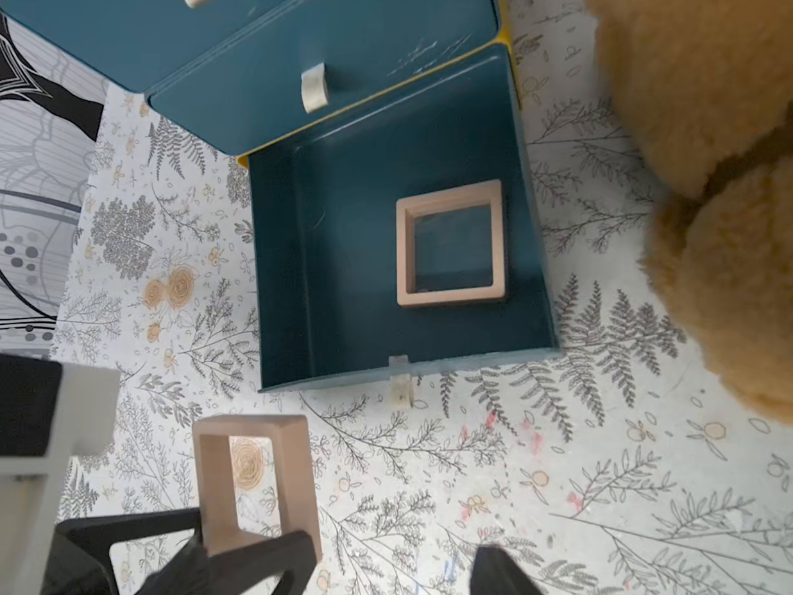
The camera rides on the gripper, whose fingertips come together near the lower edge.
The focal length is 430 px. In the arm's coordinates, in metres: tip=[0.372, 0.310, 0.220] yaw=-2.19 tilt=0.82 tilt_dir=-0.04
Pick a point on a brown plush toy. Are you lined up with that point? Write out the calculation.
Brown plush toy: at (779, 54)
Spot straight below the gripper: (507, 475)
Error right in the picture ≈ 0.115 m
Error up in the picture ≈ 0.144 m
Picture right, in the arm's axes = (cos(yaw), sin(yaw)) = (cos(-2.19), sin(-2.19)) = (-0.580, -0.814)
Picture up, in the arm's axes = (-sin(yaw), cos(yaw)) = (0.814, -0.580)
Move = error right × picture right + error up × picture up = 0.115 × (-0.580, -0.814) + 0.144 × (0.814, -0.580) = (0.051, -0.177) m
Target = tip + move = (0.372, 0.310) + (0.051, -0.177) = (0.423, 0.133) m
Length of the move = √(0.051² + (-0.177)²) = 0.184 m
Lined up (within 0.02 m)? 0.184 ≥ 0.02, so no
